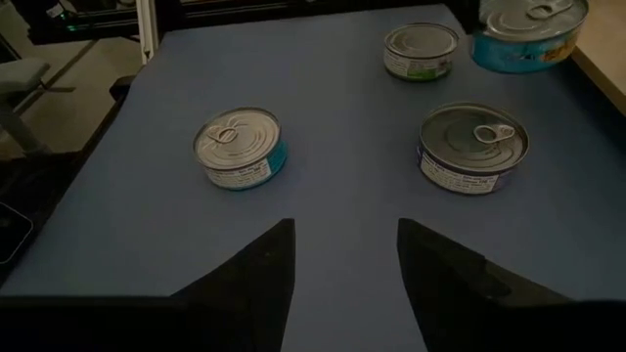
Q: What's the straight-line gap from fingertip to the teal-labelled tin at column 524, row 42?
A: around 0.186 meters
Q: tcp to the pull-tab lid at column 522, row 20 along the approach axis, how far
A: around 0.137 meters
Q: Which direction, left or right, aligns the end effector with the pull-tab lid at column 522, row 20?
A: right
Q: Identify whether the end effector should move up or down in the wrist image to point at the pull-tab lid at column 522, row 20.
A: up
